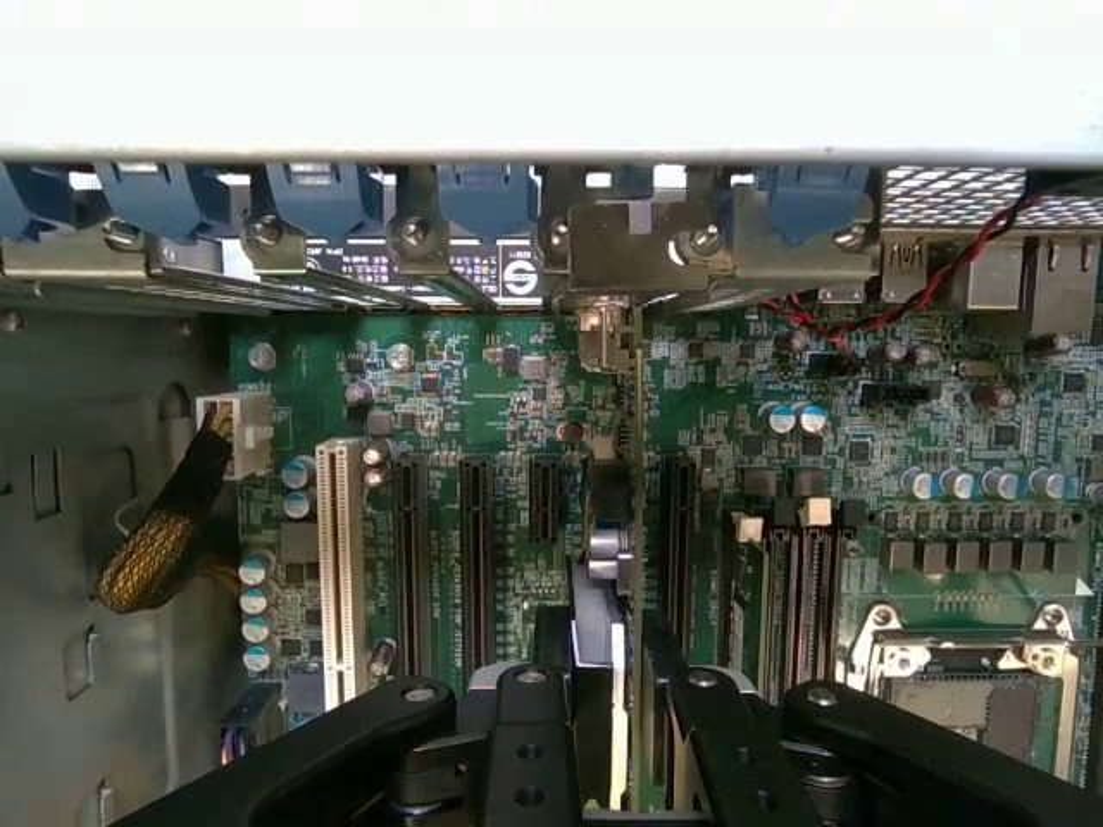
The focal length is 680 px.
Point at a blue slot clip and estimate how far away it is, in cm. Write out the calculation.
Pixel: (492, 195)
Opposite edges: (440, 201), (536, 201)
Size in the image = 536 - 440 = 96 px
True size ≈ 1.2 cm
Distance = focal length · true size / size in the image = 680 · 1.2 / 96 = 8.5 cm
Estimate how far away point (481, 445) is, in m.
0.208
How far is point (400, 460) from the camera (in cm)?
20.2
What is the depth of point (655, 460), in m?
0.209
